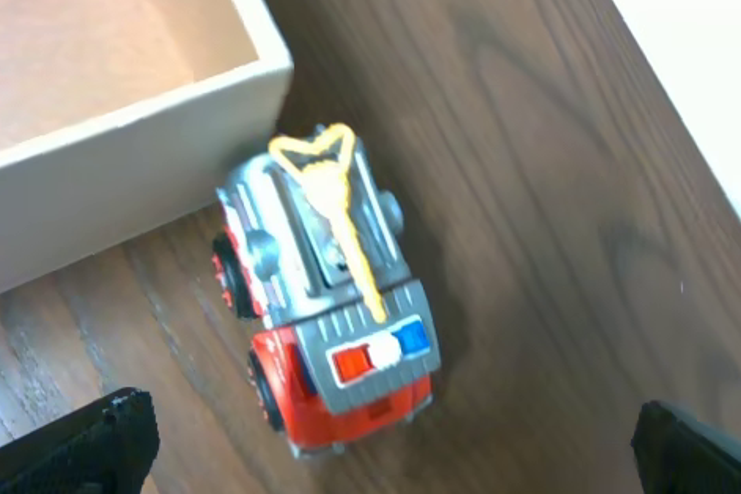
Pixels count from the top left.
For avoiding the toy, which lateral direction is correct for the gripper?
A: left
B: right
B

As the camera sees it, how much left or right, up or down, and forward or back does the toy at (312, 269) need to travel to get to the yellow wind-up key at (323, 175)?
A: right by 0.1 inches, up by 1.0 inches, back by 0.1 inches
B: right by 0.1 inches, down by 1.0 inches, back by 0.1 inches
A

